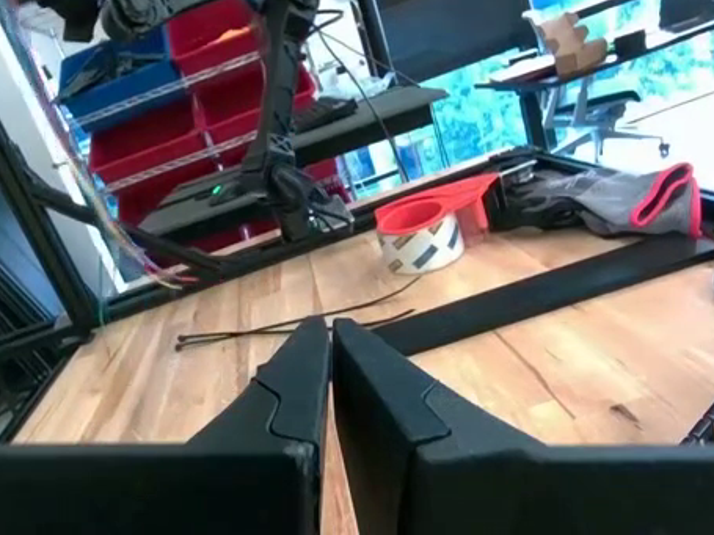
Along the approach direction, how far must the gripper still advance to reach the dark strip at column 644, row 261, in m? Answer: 0.308 metres
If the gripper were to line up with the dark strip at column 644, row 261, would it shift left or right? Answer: right
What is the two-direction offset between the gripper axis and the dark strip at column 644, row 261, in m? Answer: 0.298 metres to the right / 0.102 metres down
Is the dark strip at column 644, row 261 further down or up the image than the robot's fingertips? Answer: up
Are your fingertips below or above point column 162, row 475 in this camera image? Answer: above
